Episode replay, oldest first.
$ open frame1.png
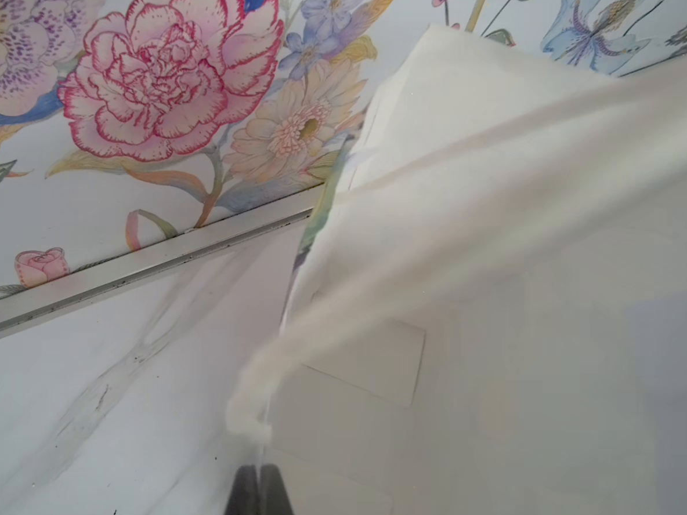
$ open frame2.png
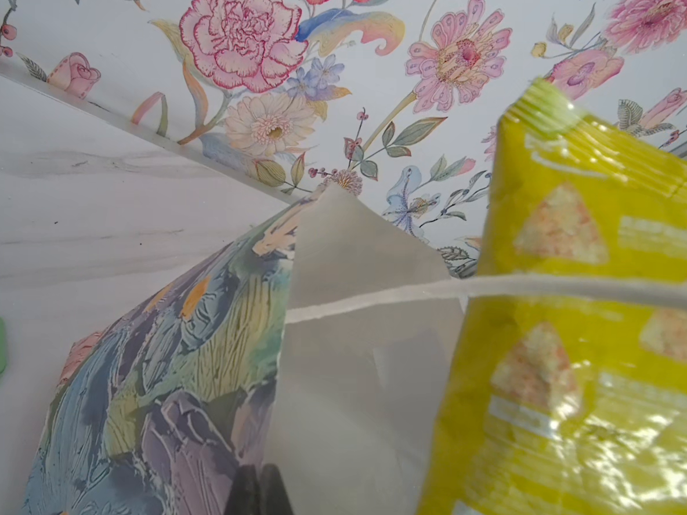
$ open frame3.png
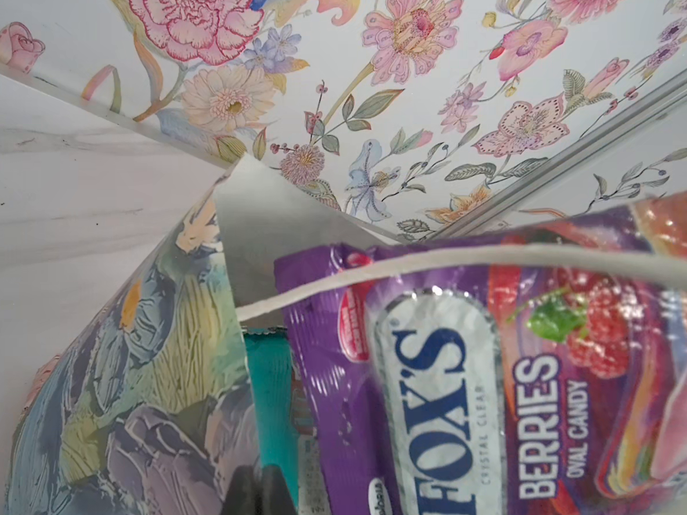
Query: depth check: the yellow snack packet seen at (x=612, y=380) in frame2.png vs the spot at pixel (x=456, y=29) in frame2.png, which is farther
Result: Between the yellow snack packet seen at (x=612, y=380) in frame2.png and the spot at pixel (x=456, y=29) in frame2.png, the one lying at greater depth is the spot at pixel (x=456, y=29) in frame2.png.
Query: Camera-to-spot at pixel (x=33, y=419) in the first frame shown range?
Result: The distance from the camera to the spot at pixel (x=33, y=419) in the first frame shown is 0.28 m.
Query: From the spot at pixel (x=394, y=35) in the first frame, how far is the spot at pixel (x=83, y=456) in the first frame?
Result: The real-world distance between the spot at pixel (x=394, y=35) in the first frame and the spot at pixel (x=83, y=456) in the first frame is approximately 0.41 m.
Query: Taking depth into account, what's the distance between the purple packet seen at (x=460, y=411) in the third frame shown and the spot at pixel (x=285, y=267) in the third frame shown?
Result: A straight line from the purple packet seen at (x=460, y=411) in the third frame shown to the spot at pixel (x=285, y=267) in the third frame shown would be 0.07 m long.
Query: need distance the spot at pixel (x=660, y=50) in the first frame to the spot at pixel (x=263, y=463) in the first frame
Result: Measured point to point, the spot at pixel (x=660, y=50) in the first frame and the spot at pixel (x=263, y=463) in the first frame are 0.69 m apart.
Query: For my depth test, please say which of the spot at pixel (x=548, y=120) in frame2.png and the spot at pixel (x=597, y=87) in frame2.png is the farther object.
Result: Between the spot at pixel (x=548, y=120) in frame2.png and the spot at pixel (x=597, y=87) in frame2.png, the object deeper in the scene is the spot at pixel (x=597, y=87) in frame2.png.
